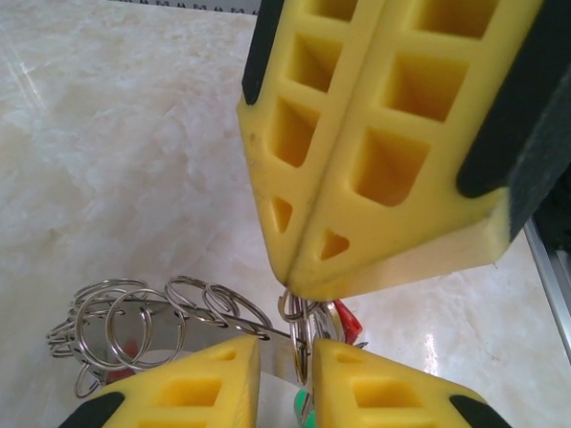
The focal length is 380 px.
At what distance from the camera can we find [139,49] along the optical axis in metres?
0.441

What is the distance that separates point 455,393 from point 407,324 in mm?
193

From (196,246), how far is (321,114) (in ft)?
0.746

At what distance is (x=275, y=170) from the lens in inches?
2.73

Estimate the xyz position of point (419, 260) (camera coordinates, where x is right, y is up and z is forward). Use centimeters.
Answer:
(2.1, -0.7, 5.9)

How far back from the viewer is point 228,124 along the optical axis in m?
0.362

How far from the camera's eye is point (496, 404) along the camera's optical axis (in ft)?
0.712

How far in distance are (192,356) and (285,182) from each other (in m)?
0.042

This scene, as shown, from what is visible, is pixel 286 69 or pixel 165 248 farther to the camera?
pixel 165 248

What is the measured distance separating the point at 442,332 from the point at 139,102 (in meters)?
0.340

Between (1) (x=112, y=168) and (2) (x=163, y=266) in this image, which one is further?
(1) (x=112, y=168)

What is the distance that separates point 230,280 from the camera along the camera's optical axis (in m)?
0.259

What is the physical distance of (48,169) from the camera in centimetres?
31.4

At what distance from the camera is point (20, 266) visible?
256mm

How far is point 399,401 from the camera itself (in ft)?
0.232

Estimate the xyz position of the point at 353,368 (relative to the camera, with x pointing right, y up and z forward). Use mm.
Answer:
(13, -30, 74)

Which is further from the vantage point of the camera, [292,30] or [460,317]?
[460,317]

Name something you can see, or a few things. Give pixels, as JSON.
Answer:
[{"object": "small split ring", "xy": [305, 339]}]
